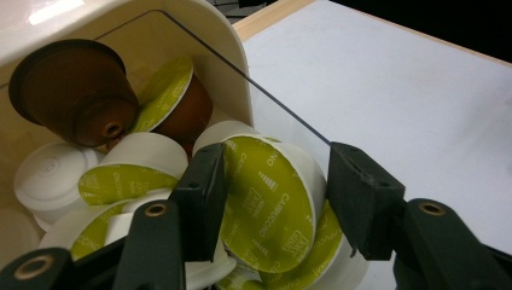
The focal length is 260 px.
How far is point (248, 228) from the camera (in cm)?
9.4
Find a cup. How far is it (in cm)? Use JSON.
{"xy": [71, 94], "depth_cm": 11.3}
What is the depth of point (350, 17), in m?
0.439
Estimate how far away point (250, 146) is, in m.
0.094
